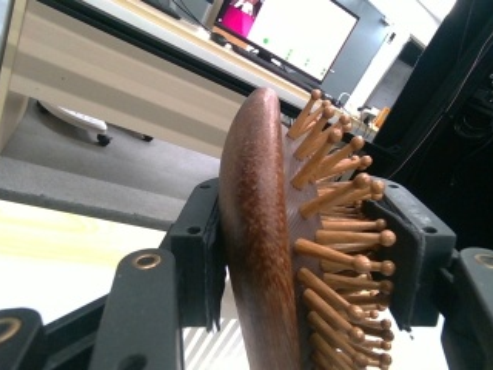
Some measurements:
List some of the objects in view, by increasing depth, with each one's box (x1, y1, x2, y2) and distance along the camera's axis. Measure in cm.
1. computer monitor: [214, 0, 357, 83]; 161.8 cm
2. white office chair base: [37, 100, 111, 146]; 166.2 cm

